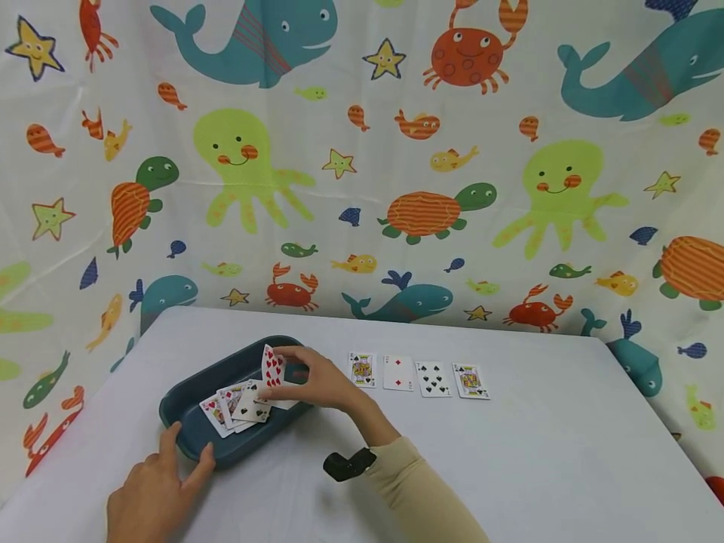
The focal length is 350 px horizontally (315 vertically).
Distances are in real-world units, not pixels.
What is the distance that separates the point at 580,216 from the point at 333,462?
2.182 ft

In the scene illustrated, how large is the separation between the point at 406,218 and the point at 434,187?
8.8 centimetres

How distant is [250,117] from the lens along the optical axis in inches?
25.01

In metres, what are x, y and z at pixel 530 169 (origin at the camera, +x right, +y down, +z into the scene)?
(0.310, -0.209, 0.649)

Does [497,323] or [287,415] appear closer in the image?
[287,415]

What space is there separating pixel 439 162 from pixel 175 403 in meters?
0.635

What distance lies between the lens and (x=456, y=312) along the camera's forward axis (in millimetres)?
886

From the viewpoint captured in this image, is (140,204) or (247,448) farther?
(140,204)

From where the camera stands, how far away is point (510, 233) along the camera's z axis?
0.735 meters

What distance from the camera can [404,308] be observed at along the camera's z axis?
87.8cm

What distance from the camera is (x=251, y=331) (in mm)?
780

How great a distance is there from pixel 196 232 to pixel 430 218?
0.496 m

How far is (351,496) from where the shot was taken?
0.495m

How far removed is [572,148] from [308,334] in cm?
64.6

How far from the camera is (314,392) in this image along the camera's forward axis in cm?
48.1

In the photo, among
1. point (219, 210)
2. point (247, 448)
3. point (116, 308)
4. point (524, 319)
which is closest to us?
point (247, 448)

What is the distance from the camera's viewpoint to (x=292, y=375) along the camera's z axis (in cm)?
59.4

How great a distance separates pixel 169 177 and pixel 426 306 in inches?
25.03

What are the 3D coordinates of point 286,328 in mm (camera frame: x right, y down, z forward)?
(-170, 143, 797)

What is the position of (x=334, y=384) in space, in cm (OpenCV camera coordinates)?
(-3.8, 17.6, 49.3)

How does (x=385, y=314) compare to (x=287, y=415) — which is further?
(x=385, y=314)

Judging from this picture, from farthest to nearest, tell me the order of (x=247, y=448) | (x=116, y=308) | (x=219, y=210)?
1. (x=219, y=210)
2. (x=116, y=308)
3. (x=247, y=448)

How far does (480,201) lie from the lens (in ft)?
2.268
